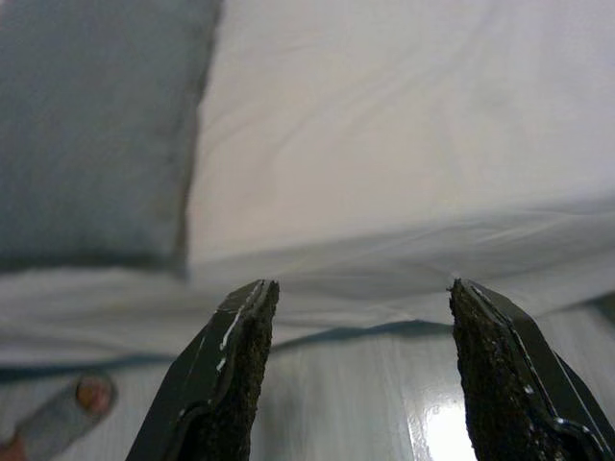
> How much farther away does the surface at <276, 241> sit than the surface at <213, 349>?
A) 61.5 cm
B) 42.6 cm
C) 20.4 cm
D) 29.5 cm
D
> Find the distance between the surface at <363, 22> and the camera.
A) 9.2 cm
B) 48.3 cm
C) 27.8 cm
D) 16.0 cm
B
> How much distance lies between the surface at <363, 22> and the surface at <389, 269>, point to point?
A) 30.7 cm
B) 137.2 cm
C) 290.0 cm
D) 64.9 cm
A
> Estimate depth: the surface at <36, 225>.
A) 20.3 cm
B) 32.9 cm
B
> Which sits further from the lens, the surface at <530, 358> or the surface at <186, 30>?
A) the surface at <186, 30>
B) the surface at <530, 358>
A
> Quick one: depth of the surface at <389, 269>?
A) 40.9 cm
B) 19.4 cm
C) 9.2 cm
A
